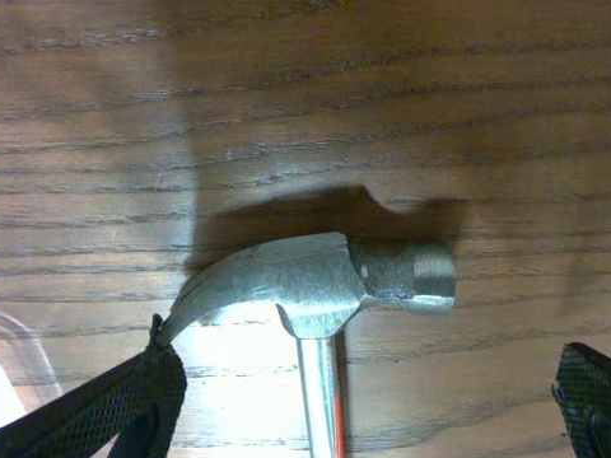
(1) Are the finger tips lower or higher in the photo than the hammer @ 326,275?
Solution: Lower
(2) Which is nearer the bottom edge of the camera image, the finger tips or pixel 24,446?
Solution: Pixel 24,446
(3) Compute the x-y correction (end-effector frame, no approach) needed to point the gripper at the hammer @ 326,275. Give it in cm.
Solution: Left: 0.8 centimeters / up: 2.6 centimeters
